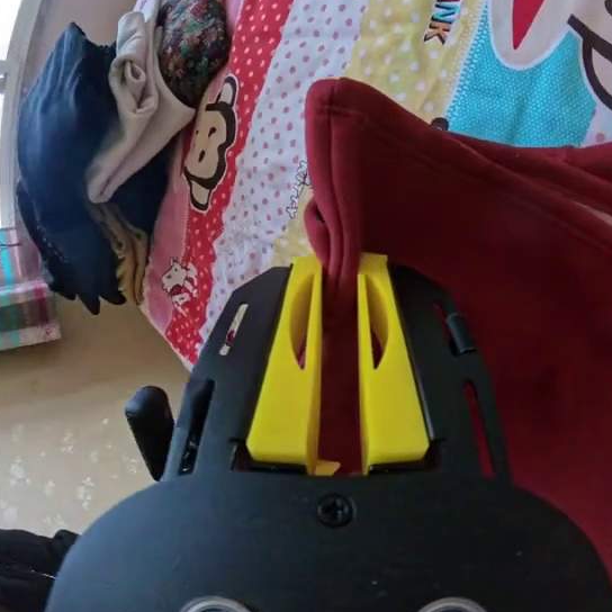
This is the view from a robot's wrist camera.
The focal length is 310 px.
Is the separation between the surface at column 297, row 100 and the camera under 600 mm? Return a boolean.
True

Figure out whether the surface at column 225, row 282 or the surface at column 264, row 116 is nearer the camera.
surface at column 264, row 116

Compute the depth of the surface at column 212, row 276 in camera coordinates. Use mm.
501

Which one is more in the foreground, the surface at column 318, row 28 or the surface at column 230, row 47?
surface at column 318, row 28

